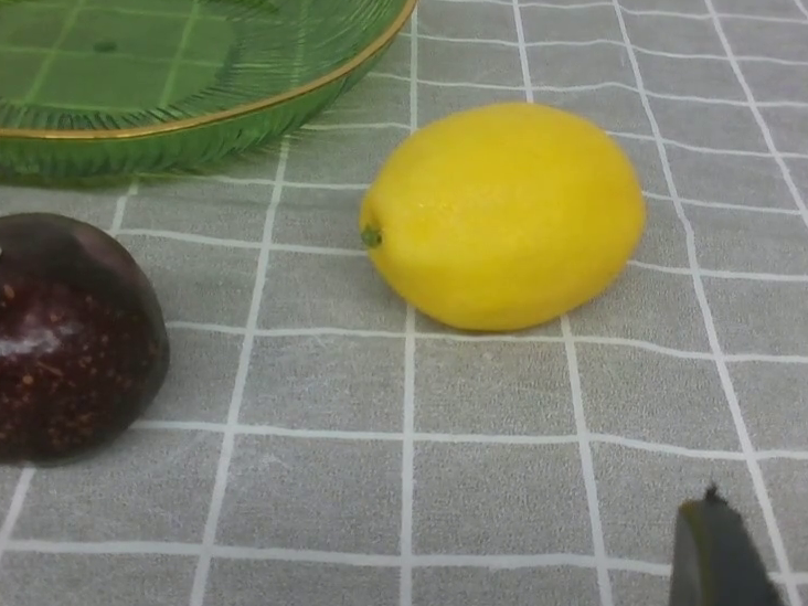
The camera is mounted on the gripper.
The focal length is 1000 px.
From the image, the width of the lemon seen at (506, 214) is estimated at 0.081 m.
Along the camera's viewing axis, the lemon seen at (506, 214) is 0.271 m out.
